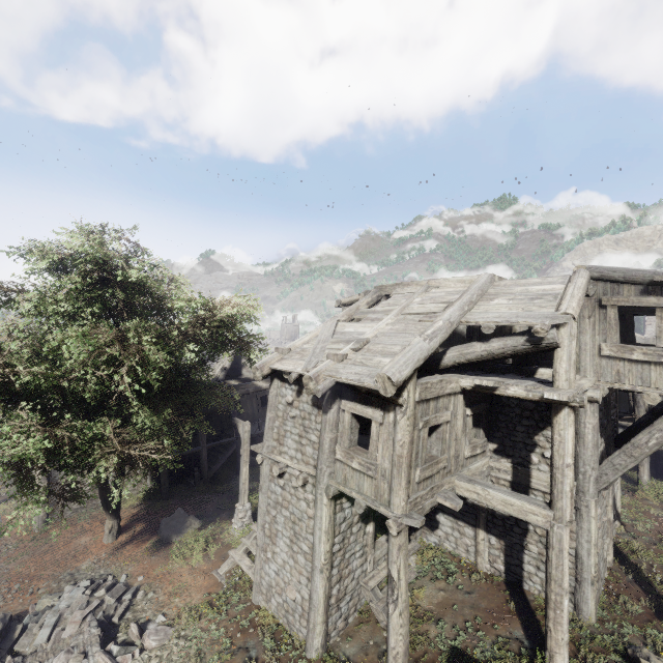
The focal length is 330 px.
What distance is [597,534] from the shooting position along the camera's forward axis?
8.59m

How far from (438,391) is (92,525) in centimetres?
1856

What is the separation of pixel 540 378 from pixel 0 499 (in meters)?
29.5

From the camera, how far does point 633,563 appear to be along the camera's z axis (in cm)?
1020

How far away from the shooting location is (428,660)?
8.11 meters

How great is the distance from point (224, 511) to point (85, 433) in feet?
29.9

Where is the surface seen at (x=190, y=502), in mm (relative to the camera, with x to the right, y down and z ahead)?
(-7725, 9366, 18109)

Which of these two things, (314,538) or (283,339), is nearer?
(314,538)

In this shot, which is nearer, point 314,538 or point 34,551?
point 314,538

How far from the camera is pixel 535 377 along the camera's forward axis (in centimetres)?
941

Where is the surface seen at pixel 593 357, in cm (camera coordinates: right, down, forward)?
(689, 70, 873)

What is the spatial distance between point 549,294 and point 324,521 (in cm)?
822

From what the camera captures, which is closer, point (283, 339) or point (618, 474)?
point (618, 474)

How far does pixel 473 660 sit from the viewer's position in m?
7.88

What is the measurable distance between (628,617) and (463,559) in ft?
13.4

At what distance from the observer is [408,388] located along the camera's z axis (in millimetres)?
7344

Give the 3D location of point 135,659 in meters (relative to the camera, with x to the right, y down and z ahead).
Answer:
(-5.40, 9.02, 9.12)

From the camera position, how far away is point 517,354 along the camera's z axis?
7977 mm

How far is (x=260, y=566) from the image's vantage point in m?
10.5

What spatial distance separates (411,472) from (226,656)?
727 centimetres

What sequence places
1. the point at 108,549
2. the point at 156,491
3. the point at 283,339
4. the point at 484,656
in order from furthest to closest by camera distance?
the point at 283,339 → the point at 156,491 → the point at 108,549 → the point at 484,656

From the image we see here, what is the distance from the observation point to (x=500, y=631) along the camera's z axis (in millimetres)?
8578

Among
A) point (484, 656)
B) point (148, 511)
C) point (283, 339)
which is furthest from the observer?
point (283, 339)
